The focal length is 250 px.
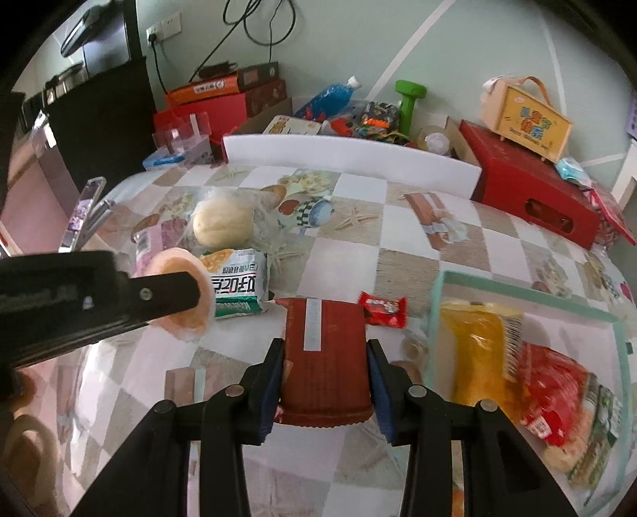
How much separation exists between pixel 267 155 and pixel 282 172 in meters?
0.071

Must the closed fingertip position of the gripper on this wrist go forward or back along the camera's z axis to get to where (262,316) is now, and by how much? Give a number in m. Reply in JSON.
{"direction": "forward", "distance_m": 0.059}

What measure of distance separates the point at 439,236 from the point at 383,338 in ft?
0.436

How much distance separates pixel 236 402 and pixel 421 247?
21.4cm

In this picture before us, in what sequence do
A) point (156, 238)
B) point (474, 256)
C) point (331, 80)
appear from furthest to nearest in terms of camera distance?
point (331, 80) → point (474, 256) → point (156, 238)

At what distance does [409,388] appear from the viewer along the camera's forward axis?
7.7 centimetres

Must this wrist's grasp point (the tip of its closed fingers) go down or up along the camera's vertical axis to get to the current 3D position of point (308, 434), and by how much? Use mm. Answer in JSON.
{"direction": "down", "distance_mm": 63}

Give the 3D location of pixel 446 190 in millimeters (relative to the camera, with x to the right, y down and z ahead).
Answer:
(183, -134, 312)

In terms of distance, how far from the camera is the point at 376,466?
121 millimetres

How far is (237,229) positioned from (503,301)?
24.7 centimetres

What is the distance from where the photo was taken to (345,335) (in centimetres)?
11.6

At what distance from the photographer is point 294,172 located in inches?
12.10

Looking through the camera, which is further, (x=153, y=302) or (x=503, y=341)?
(x=503, y=341)

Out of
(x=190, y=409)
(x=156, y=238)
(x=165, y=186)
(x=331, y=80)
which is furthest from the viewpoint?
(x=331, y=80)

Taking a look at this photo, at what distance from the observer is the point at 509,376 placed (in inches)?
4.09

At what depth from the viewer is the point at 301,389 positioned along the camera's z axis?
0.099 meters

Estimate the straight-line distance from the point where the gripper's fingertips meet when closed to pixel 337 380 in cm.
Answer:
2.8

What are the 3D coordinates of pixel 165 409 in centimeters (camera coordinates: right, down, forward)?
(-5.5, 4.5, 6.3)

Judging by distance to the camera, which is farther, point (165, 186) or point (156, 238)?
point (165, 186)

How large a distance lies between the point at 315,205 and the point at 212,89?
1.366 feet

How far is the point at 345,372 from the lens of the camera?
10.5 cm

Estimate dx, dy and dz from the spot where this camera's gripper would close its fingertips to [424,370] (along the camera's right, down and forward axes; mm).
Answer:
(73, 29, 31)

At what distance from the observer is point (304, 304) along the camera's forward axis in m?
0.125

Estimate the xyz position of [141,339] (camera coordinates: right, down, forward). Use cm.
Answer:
(-16.3, 5.2, 17.0)

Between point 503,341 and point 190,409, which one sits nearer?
point 190,409

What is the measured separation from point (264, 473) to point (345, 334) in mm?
110

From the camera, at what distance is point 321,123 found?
0.453 meters
